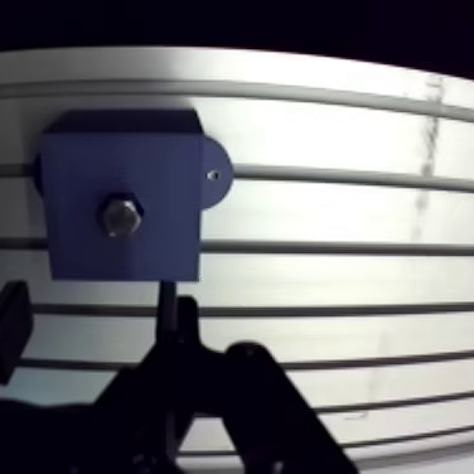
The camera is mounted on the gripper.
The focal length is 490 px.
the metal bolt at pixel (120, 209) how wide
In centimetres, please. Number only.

1.8

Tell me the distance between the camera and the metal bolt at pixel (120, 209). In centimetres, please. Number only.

21.5

